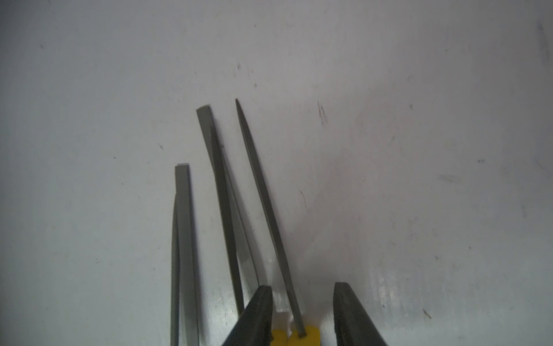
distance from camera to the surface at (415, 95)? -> approximately 93mm
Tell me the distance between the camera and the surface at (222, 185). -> approximately 102mm
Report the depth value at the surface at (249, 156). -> approximately 100mm
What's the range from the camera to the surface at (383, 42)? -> approximately 94mm
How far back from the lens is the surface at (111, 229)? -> approximately 112mm
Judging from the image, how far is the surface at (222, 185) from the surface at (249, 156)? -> approximately 21mm
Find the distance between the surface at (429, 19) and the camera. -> approximately 91mm
